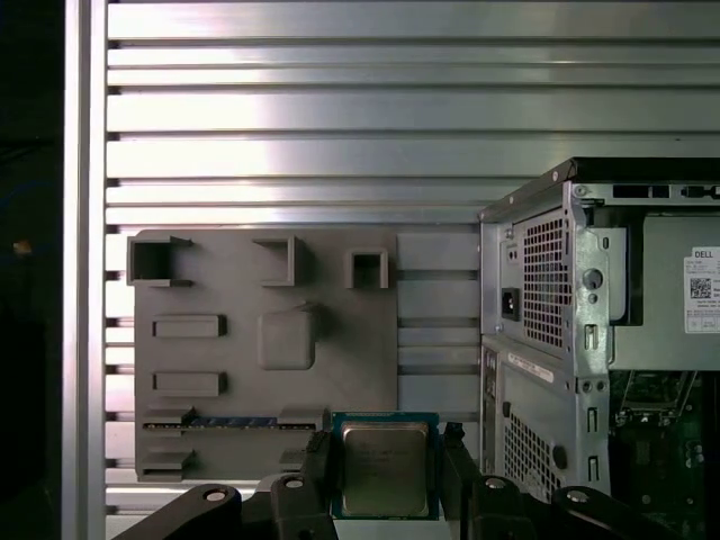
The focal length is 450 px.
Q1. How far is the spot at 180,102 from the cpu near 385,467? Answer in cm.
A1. around 35.5 cm

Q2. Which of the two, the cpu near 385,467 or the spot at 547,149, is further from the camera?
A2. the spot at 547,149

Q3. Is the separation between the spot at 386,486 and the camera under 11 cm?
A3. no

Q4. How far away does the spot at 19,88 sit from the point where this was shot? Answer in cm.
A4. around 124.7 cm

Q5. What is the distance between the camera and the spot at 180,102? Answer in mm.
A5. around 382 mm

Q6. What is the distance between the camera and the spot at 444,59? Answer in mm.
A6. around 378 mm

